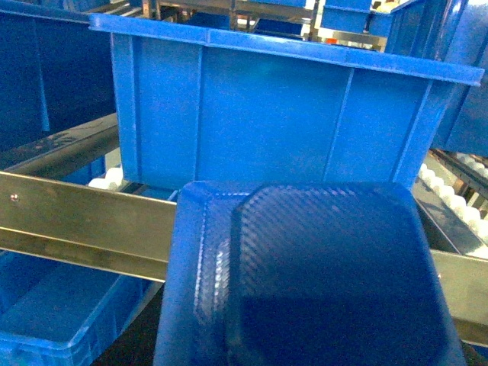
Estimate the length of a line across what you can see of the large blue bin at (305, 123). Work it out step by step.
Actual size ~ 30.2 cm
Edge pixels: (116, 98), (431, 140)
Size in pixels = sqrt((431 - 116)**2 + (140 - 98)**2) = 318 px
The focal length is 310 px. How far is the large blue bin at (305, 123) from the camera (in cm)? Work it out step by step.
Depth = focal length * actual size / size in pixels = 310 * 30.2 / 318 = 29.4 cm
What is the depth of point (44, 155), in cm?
34.8
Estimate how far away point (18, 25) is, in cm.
37.3
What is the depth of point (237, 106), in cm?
29.0
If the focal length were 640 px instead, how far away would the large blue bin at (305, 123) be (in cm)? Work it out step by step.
Depth = focal length * actual size / size in pixels = 640 * 30.2 / 318 = 60.8 cm
